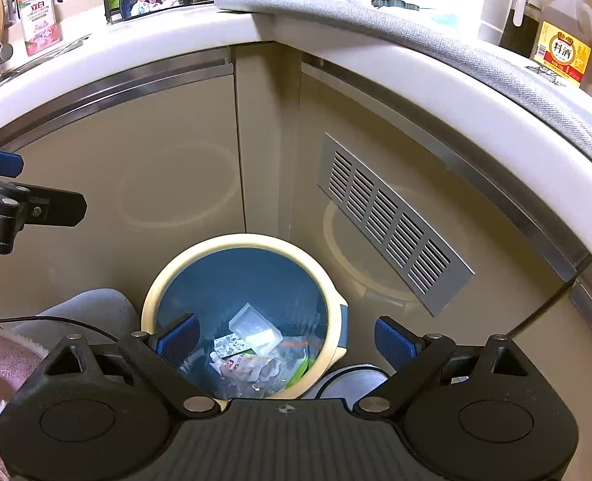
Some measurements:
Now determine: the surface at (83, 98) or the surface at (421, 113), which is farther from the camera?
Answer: The surface at (83, 98).
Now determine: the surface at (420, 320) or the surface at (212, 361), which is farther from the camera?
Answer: The surface at (212, 361).
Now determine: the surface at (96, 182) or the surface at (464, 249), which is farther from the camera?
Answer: The surface at (96, 182).
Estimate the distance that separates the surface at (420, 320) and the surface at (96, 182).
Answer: 442 mm.
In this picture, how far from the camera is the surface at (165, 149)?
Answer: 360 mm.
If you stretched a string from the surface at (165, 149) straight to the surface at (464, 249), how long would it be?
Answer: 368 mm.
